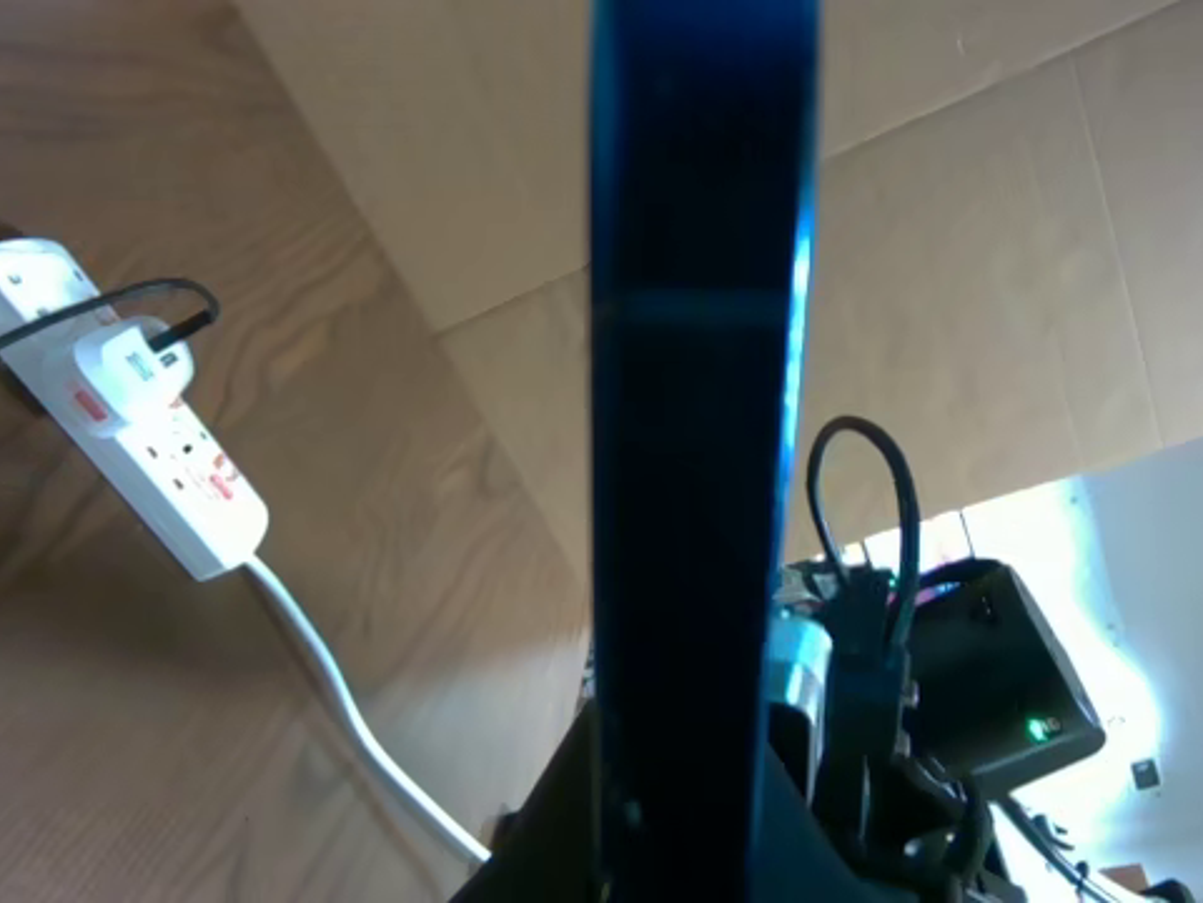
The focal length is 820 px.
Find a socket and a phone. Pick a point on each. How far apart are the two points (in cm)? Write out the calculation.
Socket: at (126, 415), depth ≈ 41.9 cm
Phone: at (703, 377), depth ≈ 4.8 cm
Offset across the image ≈ 28.5 cm
Depth offset = 41.9 - 4.8 = 37.1 cm
Straight-line distance = √(offset across the image² + depth offset²) = √(28.5² + 37.1²) = 46.8 cm
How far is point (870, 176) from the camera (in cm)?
75.4
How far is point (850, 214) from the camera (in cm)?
77.3
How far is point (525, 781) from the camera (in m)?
0.735
